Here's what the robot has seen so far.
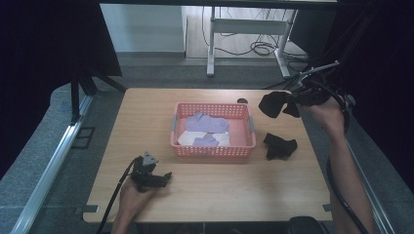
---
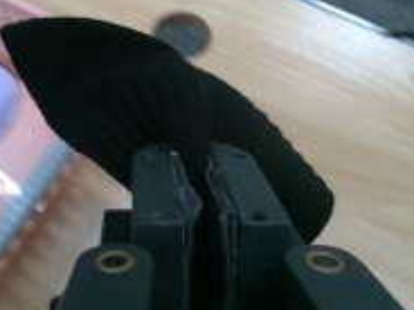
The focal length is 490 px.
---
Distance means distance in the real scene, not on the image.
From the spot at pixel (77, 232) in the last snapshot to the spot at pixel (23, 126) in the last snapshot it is 9.2 centimetres.
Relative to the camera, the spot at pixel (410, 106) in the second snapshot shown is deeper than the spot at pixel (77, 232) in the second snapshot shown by 7.7 centimetres.
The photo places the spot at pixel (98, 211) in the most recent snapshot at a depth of 33.7 centimetres.
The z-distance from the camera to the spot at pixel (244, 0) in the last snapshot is 43.2 centimetres.
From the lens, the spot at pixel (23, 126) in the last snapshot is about 35.4 centimetres away.
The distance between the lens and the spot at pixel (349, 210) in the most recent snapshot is 36.3 centimetres.
